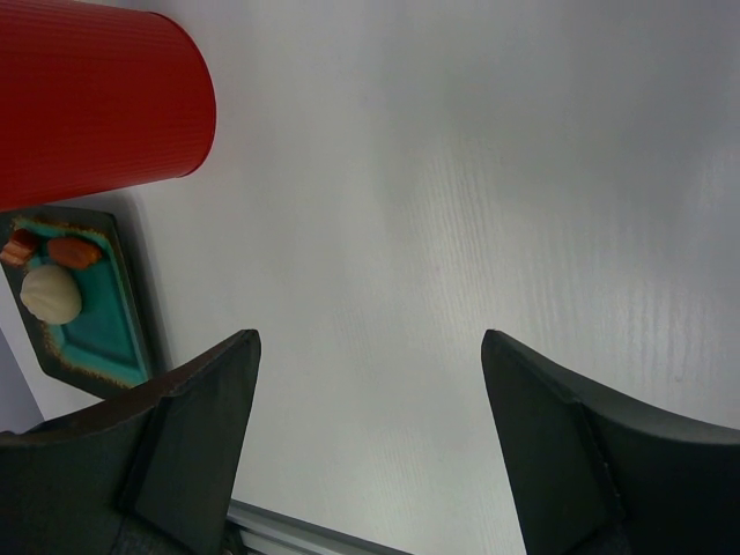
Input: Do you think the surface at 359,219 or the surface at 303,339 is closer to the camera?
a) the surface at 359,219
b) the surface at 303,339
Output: a
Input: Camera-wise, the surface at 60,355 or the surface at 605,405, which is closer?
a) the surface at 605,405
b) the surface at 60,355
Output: a
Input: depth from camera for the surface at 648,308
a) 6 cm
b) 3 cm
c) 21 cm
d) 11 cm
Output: c
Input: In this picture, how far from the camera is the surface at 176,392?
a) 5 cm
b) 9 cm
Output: b
